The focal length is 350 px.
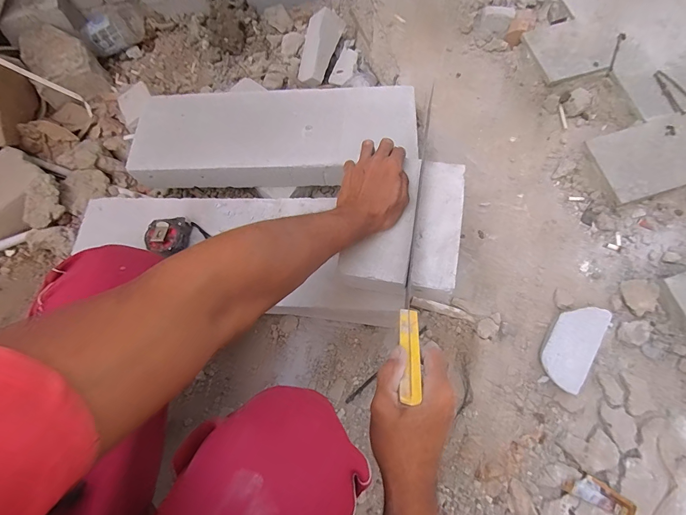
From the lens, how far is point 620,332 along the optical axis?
24.66 inches

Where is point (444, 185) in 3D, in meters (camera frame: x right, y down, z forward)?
(0.147, -0.104, 0.512)

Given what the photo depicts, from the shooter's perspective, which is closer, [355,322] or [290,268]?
[290,268]

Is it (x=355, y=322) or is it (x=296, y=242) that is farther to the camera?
(x=355, y=322)

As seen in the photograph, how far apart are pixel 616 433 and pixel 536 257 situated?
31.6 centimetres

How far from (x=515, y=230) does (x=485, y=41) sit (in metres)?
0.478

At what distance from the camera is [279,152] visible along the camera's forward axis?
71.4 cm

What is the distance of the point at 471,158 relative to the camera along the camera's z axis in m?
0.767

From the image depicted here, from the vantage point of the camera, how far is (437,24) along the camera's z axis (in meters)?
0.864

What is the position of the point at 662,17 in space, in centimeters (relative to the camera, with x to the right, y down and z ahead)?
(71.3, -53.5, 79.0)

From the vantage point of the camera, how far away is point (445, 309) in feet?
2.221

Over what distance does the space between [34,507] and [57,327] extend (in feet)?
0.269

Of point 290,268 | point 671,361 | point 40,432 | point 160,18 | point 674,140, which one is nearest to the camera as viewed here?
point 40,432

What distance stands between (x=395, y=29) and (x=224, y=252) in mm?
853

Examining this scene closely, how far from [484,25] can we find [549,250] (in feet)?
1.846

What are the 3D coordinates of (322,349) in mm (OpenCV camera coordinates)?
(-40, 175, 673)

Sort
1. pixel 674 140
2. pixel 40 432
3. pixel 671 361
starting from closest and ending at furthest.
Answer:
pixel 40 432, pixel 671 361, pixel 674 140

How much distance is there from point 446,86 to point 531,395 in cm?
68.0

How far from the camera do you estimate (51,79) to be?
0.857 meters

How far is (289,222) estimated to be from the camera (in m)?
0.369

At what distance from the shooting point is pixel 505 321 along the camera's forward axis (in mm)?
656

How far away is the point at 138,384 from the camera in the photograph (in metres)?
0.197
